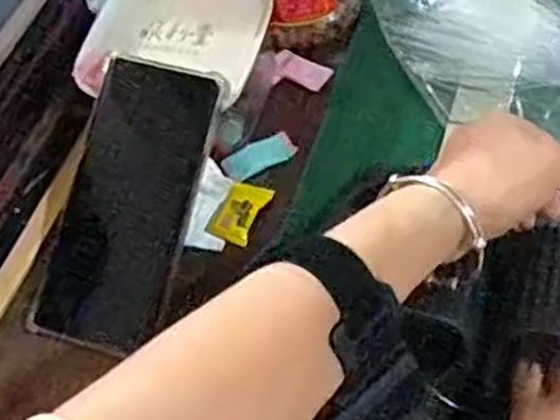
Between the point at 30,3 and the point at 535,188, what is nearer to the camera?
the point at 535,188

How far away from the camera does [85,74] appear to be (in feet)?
1.612

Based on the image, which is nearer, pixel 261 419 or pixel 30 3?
pixel 261 419

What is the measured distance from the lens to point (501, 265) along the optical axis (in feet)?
1.364

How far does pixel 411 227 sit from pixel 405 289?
26 mm

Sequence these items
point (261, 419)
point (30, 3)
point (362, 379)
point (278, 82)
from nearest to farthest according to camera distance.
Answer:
point (261, 419) → point (362, 379) → point (30, 3) → point (278, 82)

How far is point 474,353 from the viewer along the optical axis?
38.5 centimetres

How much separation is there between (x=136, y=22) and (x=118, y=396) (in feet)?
1.030

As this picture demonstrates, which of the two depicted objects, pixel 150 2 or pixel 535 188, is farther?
pixel 150 2

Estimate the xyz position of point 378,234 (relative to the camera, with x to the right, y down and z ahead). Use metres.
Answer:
(0.041, 0.010, 0.315)

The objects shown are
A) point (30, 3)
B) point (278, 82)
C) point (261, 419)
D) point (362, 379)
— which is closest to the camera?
point (261, 419)

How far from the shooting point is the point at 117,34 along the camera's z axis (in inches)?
19.73

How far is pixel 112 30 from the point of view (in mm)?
502

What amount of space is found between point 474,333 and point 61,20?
313 millimetres

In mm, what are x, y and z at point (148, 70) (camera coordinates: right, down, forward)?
(-78, -84, 474)

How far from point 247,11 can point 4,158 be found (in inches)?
6.68

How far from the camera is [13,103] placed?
0.475 meters

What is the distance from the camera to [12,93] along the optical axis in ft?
1.556

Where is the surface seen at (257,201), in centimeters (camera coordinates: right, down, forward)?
(-1.3, -0.6, 48.6)

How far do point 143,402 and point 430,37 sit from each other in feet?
1.202

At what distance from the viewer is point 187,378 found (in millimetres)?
256

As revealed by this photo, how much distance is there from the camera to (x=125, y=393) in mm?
247

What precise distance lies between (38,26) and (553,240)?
0.330 metres
